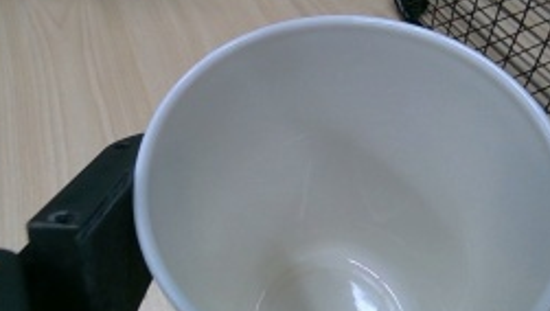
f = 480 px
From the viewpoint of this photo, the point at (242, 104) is 0.093 meters away.
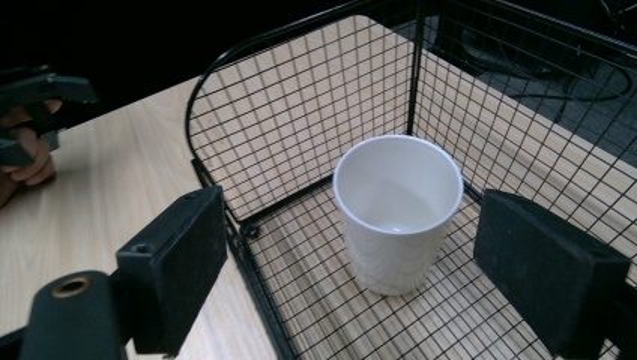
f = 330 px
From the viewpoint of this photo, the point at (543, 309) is 0.069 meters away.
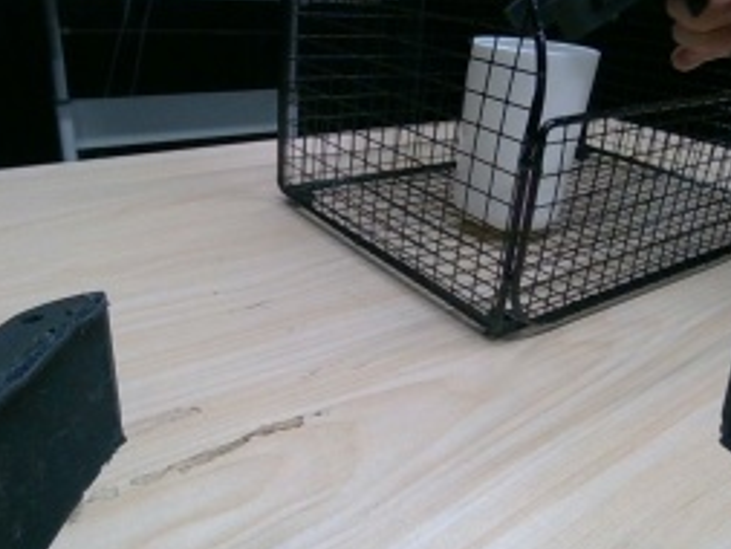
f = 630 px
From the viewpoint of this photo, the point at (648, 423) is 0.235 meters away.
